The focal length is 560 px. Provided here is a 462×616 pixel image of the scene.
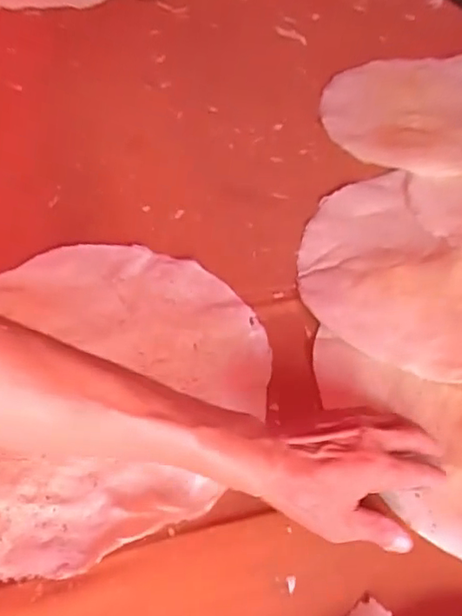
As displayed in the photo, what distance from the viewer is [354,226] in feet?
2.266

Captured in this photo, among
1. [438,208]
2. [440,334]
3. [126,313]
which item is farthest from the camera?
[438,208]

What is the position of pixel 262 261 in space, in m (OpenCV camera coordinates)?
(0.038, -0.051, 0.657)

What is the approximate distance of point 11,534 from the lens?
428 mm

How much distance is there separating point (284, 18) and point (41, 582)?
1.029 meters

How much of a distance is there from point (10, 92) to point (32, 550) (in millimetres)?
731

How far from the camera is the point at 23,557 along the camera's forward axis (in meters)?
0.414

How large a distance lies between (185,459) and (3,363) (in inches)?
5.10

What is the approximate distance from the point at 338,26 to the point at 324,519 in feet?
3.196

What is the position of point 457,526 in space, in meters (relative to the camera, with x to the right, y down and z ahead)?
(0.175, 0.169, 0.411)

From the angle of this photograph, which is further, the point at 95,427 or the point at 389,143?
the point at 389,143

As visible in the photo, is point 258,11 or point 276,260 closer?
point 276,260

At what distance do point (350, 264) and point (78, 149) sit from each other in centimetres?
45.5

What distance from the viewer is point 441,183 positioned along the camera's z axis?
72.7 centimetres

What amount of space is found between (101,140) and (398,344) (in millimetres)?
552

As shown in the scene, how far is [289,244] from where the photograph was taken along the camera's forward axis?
2.188ft

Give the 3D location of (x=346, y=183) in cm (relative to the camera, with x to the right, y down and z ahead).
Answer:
(15.2, -15.9, 74.7)

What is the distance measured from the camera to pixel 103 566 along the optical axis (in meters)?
0.399

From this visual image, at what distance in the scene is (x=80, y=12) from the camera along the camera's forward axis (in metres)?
1.119

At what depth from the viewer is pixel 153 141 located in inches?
33.08

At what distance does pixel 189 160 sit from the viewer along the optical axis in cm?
80.4

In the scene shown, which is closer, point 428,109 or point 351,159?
point 351,159

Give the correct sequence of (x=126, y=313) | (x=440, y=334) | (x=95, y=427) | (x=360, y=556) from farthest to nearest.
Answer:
(x=126, y=313) → (x=440, y=334) → (x=360, y=556) → (x=95, y=427)
